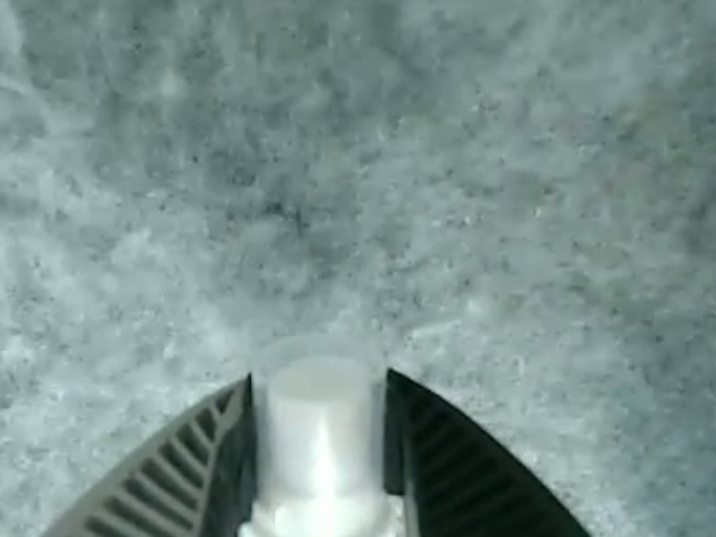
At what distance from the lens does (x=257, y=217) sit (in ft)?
0.484

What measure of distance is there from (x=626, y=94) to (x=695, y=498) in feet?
0.320

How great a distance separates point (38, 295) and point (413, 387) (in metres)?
0.072

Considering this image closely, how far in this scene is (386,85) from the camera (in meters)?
0.139

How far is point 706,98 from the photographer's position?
0.145 metres

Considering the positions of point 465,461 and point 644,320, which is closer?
point 465,461

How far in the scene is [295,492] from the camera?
0.405 ft

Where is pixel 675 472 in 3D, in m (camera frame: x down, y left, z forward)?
(0.046, -0.072, 0.181)

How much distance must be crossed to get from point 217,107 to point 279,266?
0.031 metres

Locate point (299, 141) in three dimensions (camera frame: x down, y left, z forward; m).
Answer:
(-0.022, 0.010, 0.143)

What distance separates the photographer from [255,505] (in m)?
0.127

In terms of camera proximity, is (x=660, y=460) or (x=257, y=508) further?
(x=660, y=460)

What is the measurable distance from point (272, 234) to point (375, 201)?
0.020 meters

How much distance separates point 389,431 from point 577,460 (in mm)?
69

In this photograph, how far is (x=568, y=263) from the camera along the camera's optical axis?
157mm

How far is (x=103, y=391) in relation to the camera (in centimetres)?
16.0

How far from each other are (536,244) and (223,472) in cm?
7.6

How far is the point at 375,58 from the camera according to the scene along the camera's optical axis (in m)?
0.137

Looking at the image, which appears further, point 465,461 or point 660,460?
point 660,460

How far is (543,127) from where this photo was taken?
145 mm

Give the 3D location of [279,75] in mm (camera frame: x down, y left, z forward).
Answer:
(-32, 13, 137)
